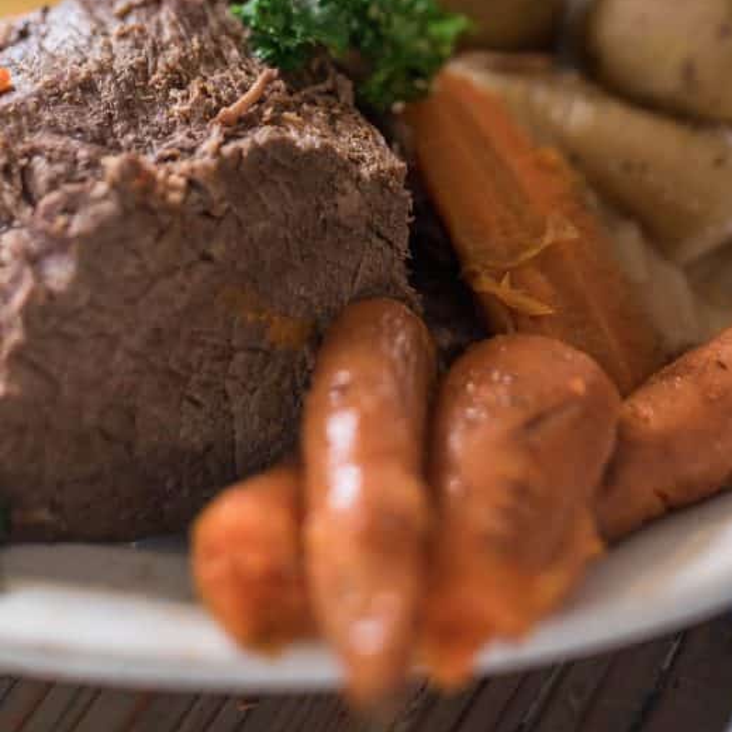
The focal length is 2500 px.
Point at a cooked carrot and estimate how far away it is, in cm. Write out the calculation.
Pixel: (369, 491)
Opposite edges: (363, 704), (372, 301)
Apparent size = sqrt((372 - 363)^2 + (704 - 301)^2) = 403 px
True size ≈ 6.9 cm
Distance = focal length * true size / apparent size = 2500 * 6.9 / 403 = 42.8 cm
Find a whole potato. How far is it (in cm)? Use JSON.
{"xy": [717, 45], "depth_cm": 56.7}
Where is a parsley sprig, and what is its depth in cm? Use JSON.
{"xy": [338, 9], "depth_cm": 50.5}
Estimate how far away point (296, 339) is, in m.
0.464
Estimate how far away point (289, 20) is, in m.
0.497
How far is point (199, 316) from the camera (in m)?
0.452
